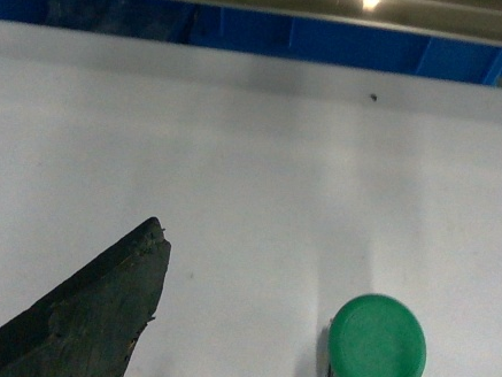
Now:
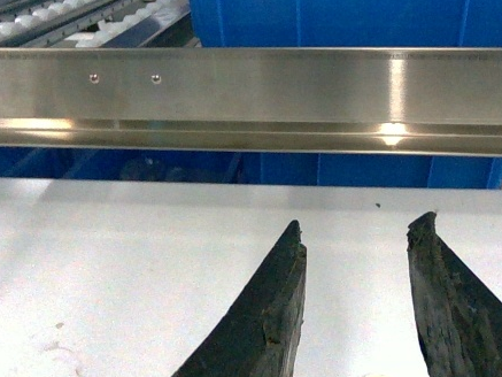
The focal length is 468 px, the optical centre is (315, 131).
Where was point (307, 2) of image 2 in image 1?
out of view
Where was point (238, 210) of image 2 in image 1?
[174, 85]
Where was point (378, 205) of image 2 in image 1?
[374, 97]
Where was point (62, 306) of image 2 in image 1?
out of view
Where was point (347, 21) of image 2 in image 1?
out of view
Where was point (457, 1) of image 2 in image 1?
out of view
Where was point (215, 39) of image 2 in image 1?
out of view
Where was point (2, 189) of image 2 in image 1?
out of view
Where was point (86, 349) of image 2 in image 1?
out of view
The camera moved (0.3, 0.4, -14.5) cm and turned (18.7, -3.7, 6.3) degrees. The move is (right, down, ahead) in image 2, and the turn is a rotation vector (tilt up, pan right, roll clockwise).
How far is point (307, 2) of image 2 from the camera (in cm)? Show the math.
Same point in image 1: out of view, so can't triangulate
Depth ≈ 37.1 cm
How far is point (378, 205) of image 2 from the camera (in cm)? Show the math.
Same point in image 1: (374, 97)
Lens distortion: small
Corrected for the turn = (374, 97) rotated by (-18.7, 3.7, -6.3) degrees = (412, 244)
Shift in y = 244 − 205 = 39 px
Pixels from centre = 244 − 131 = 113 px
Depth = (focal length × move down − pixels from centre × move ahead) ÷ shift = (468 × 0.4 − 113 × (-14.5)) ÷ 39 = (187.2 − (-1638.5)) ÷ 39 = 1825.7 ÷ 39 = 46.8 cm
